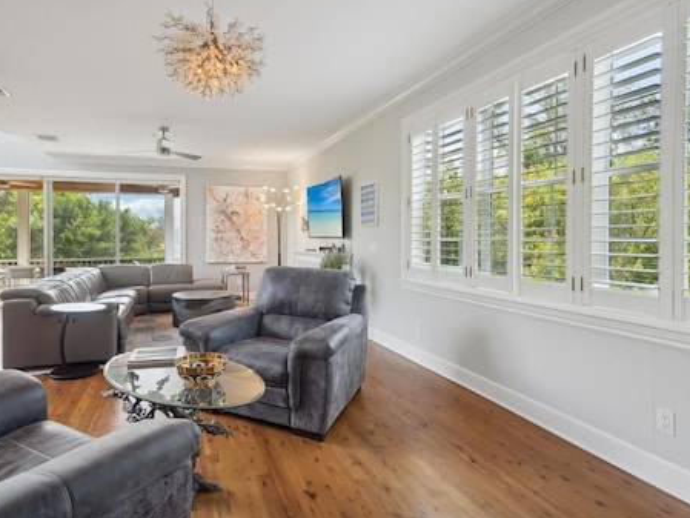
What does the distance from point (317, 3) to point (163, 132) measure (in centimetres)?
330

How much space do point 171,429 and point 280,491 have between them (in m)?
1.04

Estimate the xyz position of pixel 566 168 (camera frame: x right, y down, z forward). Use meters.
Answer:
(1.31, -0.56, 2.67)

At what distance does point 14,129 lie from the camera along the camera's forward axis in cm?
488

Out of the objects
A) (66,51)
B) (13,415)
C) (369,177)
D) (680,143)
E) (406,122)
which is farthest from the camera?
(369,177)

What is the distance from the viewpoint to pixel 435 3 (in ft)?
8.55

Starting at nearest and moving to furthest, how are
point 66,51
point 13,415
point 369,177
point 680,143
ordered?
point 13,415 < point 680,143 < point 66,51 < point 369,177

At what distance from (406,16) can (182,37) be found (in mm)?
1475

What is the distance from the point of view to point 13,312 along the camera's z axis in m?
3.32

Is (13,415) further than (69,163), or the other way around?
(69,163)

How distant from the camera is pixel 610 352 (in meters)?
2.50

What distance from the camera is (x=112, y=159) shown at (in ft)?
22.1

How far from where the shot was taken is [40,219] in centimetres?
642

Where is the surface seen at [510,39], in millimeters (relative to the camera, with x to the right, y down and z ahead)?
(1143, -1555, 3001)

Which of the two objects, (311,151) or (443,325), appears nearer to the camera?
(443,325)

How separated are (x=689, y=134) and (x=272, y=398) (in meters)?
2.54

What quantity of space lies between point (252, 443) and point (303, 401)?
387mm

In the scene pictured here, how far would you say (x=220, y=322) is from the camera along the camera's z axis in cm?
293

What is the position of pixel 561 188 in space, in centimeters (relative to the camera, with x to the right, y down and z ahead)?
(130, -44, 272)

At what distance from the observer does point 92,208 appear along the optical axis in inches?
268

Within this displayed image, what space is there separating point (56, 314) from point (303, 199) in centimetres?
467

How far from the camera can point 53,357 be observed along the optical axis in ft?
11.4

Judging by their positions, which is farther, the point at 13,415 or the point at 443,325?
the point at 443,325
